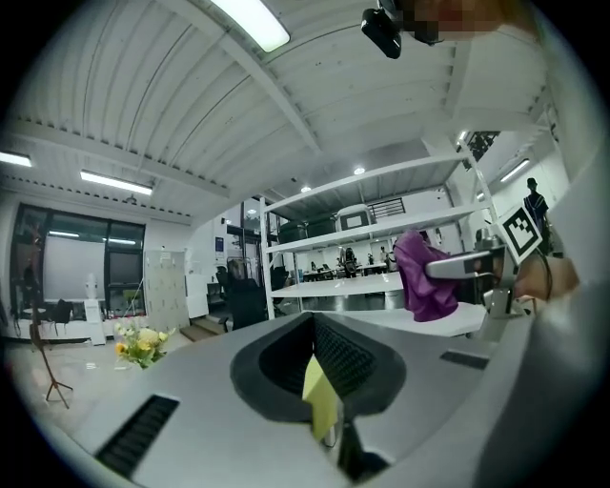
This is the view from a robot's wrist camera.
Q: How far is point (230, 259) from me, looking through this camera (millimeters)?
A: Point (230, 259) sits about 4576 mm away.
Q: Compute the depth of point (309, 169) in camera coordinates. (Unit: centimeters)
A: Estimated at 198.0 cm.
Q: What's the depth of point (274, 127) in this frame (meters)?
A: Approximately 1.477 m.
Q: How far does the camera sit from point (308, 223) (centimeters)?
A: Around 137.2 cm.
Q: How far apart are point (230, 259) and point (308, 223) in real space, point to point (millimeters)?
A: It comes to 4221 mm.
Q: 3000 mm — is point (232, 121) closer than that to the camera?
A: yes
